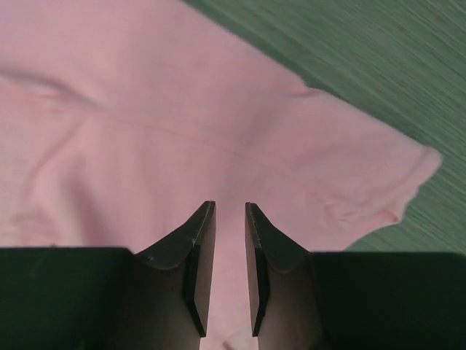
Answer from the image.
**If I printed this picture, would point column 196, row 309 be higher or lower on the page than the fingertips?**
lower

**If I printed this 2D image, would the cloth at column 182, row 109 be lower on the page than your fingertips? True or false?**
false

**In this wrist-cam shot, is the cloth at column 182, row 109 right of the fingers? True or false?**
false

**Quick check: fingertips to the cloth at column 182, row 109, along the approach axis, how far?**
71 mm

